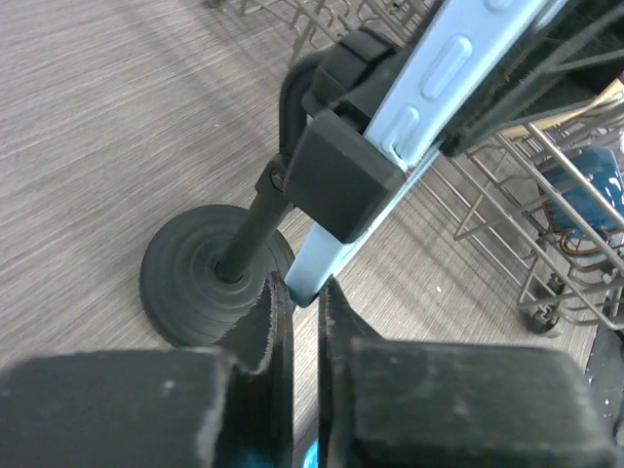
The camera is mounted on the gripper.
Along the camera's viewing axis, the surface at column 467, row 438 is 30 millimeters out.
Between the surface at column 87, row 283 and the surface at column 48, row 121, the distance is 122 millimeters.
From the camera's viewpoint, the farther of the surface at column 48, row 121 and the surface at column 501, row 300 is the surface at column 501, row 300.
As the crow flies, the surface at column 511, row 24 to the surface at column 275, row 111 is 314 millimeters.
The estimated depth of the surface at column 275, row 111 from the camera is 360 millimeters.
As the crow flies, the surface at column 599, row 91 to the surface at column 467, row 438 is 171 millimeters.
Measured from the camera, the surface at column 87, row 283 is 241 millimeters away.
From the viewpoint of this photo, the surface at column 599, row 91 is 148 millimeters away.
